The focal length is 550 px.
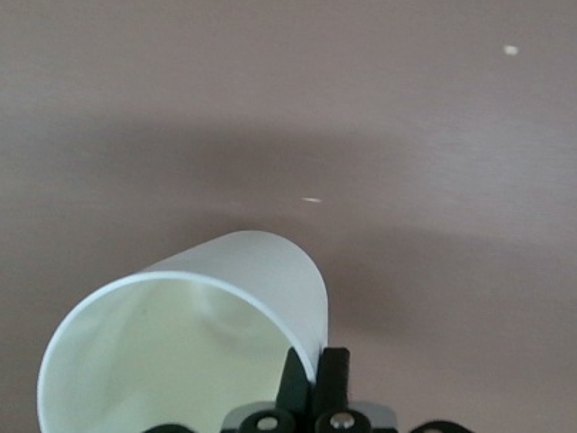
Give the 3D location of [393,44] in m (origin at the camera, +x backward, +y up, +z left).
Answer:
(-0.274, 0.088, -0.054)

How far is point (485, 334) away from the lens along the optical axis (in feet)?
0.92

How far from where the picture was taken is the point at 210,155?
0.29m

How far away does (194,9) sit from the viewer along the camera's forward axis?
0.29 metres

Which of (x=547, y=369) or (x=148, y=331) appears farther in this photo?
(x=547, y=369)

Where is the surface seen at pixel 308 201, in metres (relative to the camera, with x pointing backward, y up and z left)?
(-0.287, 0.008, -0.011)

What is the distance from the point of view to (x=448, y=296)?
0.922 feet

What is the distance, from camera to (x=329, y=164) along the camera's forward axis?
11.18 inches

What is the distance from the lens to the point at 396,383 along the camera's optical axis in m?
0.29

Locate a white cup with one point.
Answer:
(151, 358)

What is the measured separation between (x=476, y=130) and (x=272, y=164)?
10.7cm

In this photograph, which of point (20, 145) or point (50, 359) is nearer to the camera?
point (50, 359)

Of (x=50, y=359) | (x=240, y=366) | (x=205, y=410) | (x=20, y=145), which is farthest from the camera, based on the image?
(x=20, y=145)

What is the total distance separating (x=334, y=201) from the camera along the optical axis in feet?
0.94

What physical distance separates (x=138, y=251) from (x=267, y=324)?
8.8 centimetres

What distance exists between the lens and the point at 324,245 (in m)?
0.29

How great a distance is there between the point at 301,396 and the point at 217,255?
69mm

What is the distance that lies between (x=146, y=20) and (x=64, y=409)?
0.20m
